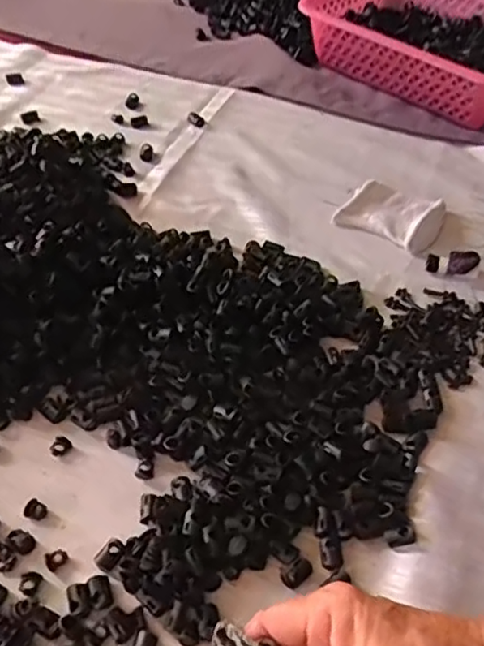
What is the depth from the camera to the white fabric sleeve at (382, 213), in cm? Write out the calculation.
Opposite edges: (348, 199), (439, 233)
Physical size across the line of sight ~ 9.1 cm
Size in the image = sqrt((439 - 348)**2 + (233 - 199)**2) = 97 px
Focal length ~ 610 px
Depth = focal length * physical size / size in the image = 610 * 9.1 / 97 = 57.2 cm
